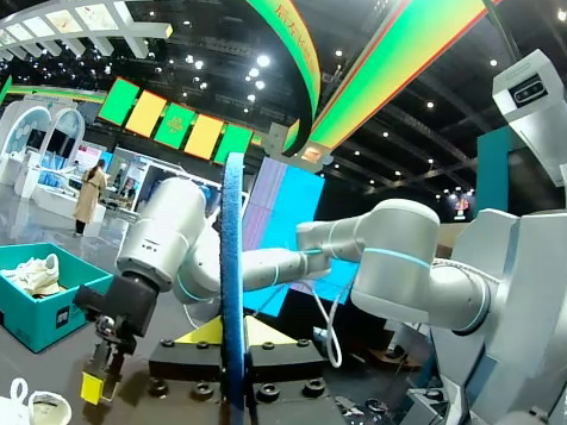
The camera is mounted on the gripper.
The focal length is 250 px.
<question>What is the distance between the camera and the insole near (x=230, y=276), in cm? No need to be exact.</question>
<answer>roughly 8 cm</answer>
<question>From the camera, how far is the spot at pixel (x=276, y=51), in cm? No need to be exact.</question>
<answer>roughly 413 cm</answer>
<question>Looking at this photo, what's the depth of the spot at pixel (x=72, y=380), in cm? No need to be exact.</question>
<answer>roughly 29 cm</answer>
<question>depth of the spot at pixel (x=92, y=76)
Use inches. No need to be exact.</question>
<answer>roughly 199 in</answer>
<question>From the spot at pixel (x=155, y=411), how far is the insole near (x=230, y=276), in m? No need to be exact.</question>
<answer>roughly 0.05 m</answer>
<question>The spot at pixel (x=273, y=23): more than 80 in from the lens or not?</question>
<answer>yes</answer>
